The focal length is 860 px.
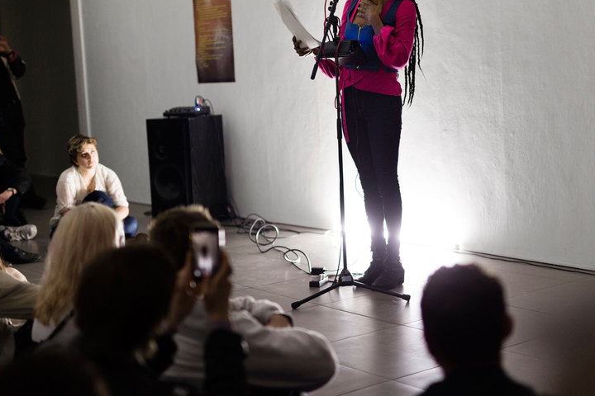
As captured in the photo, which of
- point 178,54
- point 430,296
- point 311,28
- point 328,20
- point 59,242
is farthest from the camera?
point 178,54

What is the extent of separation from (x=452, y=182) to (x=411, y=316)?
149 centimetres

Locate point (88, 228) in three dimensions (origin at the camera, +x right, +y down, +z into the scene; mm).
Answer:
(-493, 73, 2057)

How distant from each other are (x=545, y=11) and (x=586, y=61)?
0.36 m

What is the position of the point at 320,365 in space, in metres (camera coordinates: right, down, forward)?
(0.05, 0.36, 1.86)

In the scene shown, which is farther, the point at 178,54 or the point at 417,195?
the point at 178,54

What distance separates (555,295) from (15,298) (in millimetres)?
2533

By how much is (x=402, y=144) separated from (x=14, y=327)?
3251 mm

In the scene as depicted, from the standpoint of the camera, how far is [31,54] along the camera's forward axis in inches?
405

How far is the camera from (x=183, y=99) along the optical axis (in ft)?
24.3

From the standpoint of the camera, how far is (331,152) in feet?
19.6

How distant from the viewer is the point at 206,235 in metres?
1.63

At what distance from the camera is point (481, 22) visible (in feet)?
15.6

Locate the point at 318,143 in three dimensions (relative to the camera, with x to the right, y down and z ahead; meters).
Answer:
(0.15, -0.39, 6.09)

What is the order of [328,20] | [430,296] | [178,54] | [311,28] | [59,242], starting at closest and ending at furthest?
[430,296] → [59,242] → [328,20] → [311,28] → [178,54]

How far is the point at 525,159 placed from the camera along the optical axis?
15.2 ft

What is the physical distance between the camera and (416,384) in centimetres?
293

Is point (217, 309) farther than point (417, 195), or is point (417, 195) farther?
point (417, 195)

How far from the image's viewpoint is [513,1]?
15.0 ft

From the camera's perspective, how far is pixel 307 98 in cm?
612

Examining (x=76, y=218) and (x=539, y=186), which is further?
(x=539, y=186)

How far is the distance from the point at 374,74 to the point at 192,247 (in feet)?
8.54

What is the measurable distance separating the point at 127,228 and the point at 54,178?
16.6ft
